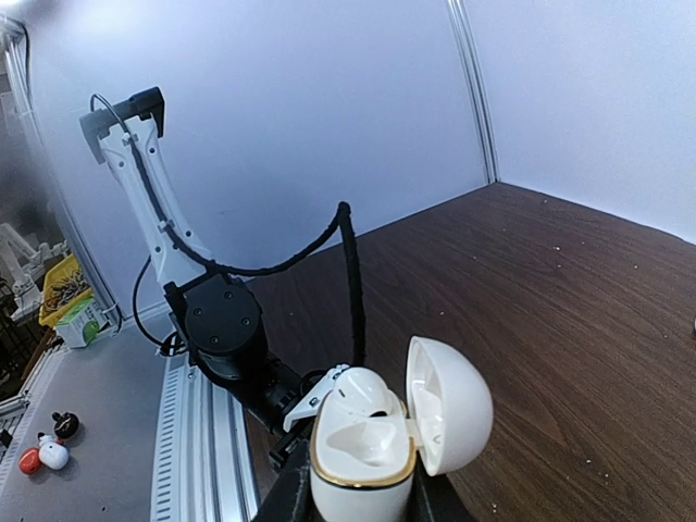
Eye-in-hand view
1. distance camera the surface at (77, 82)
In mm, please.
approx. 545mm
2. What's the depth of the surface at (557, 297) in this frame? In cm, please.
approx. 44.0cm
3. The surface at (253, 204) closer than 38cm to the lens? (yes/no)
no
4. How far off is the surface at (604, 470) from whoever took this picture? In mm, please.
approx. 223mm
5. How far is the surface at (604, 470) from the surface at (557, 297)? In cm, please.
approx. 25.9cm
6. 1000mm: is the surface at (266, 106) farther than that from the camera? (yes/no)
no
